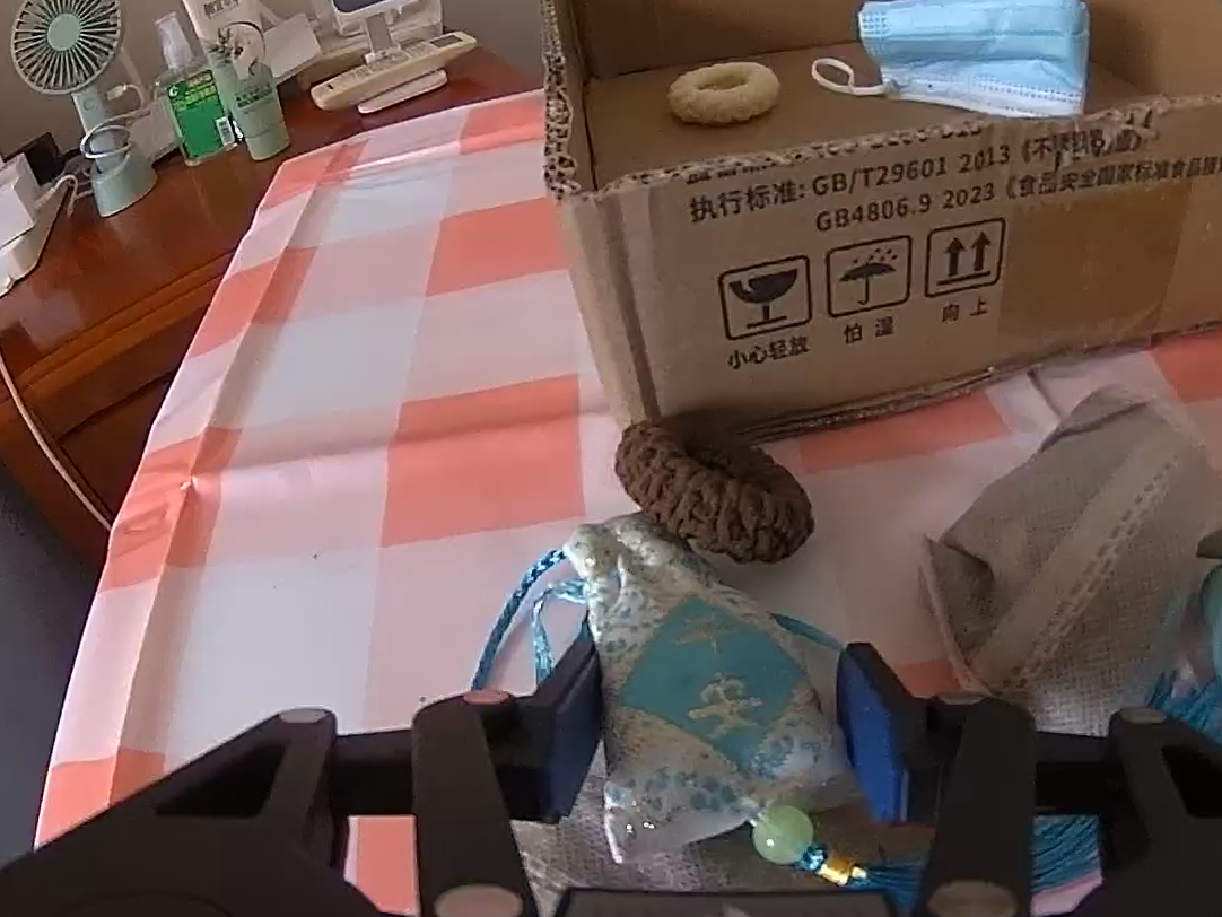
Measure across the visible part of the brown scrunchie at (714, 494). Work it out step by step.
Physical size ~ 4.7 cm
Edges: (628, 427), (796, 551)
Size in the image = sqrt((796 - 628)**2 + (551 - 427)**2) = 209 px
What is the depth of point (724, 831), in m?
0.134
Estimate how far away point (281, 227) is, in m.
0.333
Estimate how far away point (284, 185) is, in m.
0.372
